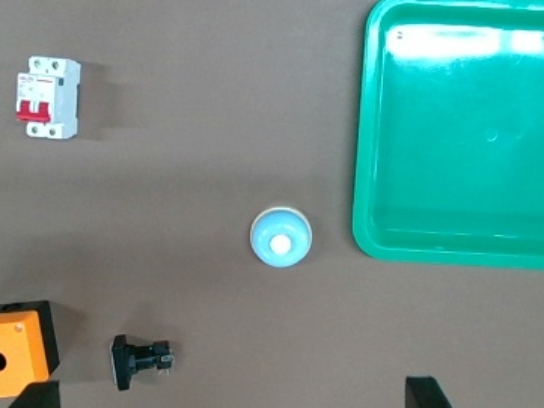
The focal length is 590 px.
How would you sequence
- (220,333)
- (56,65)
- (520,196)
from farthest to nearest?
(220,333) → (520,196) → (56,65)

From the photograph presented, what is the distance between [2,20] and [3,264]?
0.261 metres

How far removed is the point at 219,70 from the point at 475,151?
0.904 feet

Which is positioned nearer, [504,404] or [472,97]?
[472,97]

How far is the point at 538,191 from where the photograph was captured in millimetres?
602

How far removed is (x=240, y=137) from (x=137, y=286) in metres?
0.198

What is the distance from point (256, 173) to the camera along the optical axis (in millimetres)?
610

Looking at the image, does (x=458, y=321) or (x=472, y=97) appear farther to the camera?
(x=458, y=321)

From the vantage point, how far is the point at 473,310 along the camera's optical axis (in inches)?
24.79

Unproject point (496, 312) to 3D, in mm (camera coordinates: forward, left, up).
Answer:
(629, -241, -116)

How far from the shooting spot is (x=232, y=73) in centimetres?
59.1

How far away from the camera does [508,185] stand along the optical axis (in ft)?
1.974

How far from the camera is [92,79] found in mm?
597

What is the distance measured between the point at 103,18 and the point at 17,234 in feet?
0.818

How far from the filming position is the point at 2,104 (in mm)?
606

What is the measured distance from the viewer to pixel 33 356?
59.4cm

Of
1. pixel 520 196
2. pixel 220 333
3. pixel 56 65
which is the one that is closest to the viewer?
pixel 56 65

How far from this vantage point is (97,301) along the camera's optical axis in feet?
2.114

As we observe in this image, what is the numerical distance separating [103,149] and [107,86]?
6.6 cm

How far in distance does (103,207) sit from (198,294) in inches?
5.46

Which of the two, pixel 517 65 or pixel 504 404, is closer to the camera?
pixel 517 65

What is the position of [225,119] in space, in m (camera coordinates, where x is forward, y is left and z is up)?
(0.601, 0.048, 0.088)

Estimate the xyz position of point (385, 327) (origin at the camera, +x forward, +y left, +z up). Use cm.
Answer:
(63.7, -12.2, -13.3)
